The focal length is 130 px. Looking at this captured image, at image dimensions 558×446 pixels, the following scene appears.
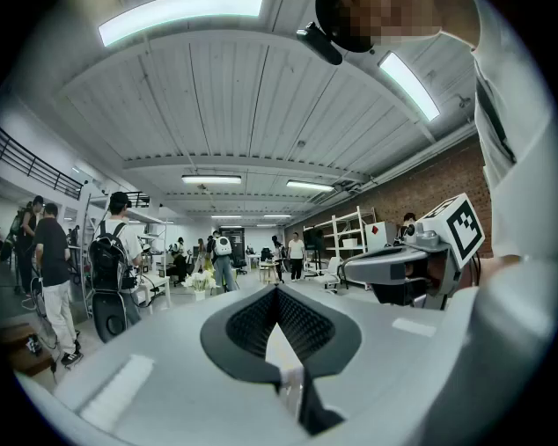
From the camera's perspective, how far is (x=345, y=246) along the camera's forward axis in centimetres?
351.9

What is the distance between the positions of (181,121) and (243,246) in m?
4.407

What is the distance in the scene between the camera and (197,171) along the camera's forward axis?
2.505 metres

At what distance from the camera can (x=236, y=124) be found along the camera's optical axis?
1616 mm

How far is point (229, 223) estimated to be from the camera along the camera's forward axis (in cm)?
517.4

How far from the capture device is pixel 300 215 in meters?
5.633

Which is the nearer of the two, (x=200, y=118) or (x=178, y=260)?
(x=200, y=118)

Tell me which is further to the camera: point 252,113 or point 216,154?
point 216,154

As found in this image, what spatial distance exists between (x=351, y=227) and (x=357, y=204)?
75.4cm

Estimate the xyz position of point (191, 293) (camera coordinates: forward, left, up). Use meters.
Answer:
(2.974, 2.377, -1.953)

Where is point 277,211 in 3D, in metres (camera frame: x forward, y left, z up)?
(5.444, 0.056, 0.476)

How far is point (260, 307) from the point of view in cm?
8.5

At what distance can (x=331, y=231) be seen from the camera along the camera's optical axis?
4474mm

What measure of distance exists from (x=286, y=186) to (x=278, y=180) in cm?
49.6

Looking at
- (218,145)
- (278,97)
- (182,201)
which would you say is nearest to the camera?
(278,97)

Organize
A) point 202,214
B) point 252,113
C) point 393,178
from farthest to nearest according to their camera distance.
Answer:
1. point 202,214
2. point 393,178
3. point 252,113

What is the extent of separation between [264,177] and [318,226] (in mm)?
2699

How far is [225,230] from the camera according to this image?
5.044m

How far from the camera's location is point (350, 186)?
3617 mm

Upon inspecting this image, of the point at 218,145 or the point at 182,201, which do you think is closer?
the point at 218,145

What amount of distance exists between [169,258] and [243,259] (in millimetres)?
2652

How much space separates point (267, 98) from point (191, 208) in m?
5.032

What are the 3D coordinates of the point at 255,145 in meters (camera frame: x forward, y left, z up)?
(2.132, 0.410, 1.387)
